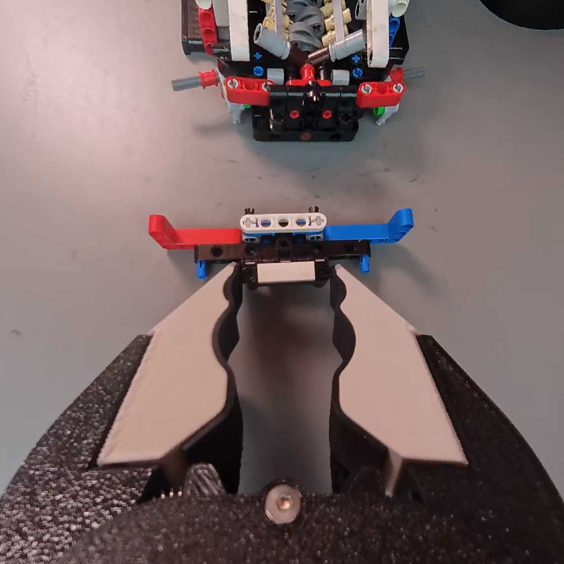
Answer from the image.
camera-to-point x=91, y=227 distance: 16.2 cm
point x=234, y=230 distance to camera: 15.5 cm
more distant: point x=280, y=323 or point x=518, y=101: point x=518, y=101
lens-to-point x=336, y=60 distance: 15.8 cm
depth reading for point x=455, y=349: 16.0 cm
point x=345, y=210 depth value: 17.4 cm
